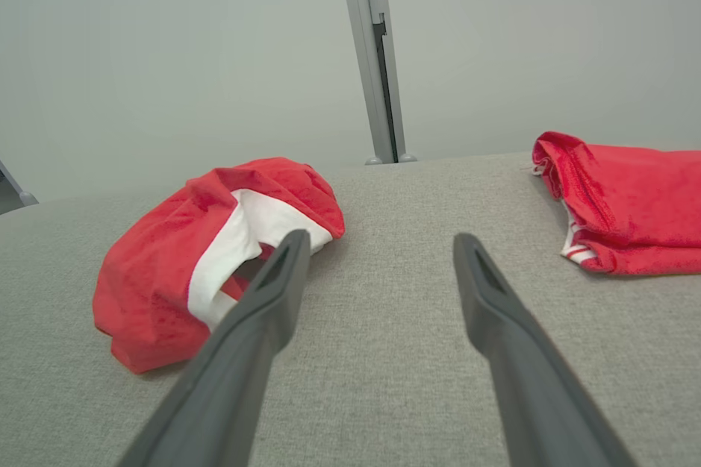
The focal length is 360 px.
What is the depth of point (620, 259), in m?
0.234
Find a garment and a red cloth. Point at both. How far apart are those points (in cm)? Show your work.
Garment: at (169, 290), depth ≈ 19.8 cm
Red cloth: at (677, 212), depth ≈ 25.3 cm
Offset across the image ≈ 33.0 cm
Depth offset = 25.3 − 19.8 = 5.5 cm
Total distance = √(offset across the image² + depth offset²) = √(33.0² + 5.5²) = 33.5 cm
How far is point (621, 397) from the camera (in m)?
0.178
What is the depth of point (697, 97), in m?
0.595
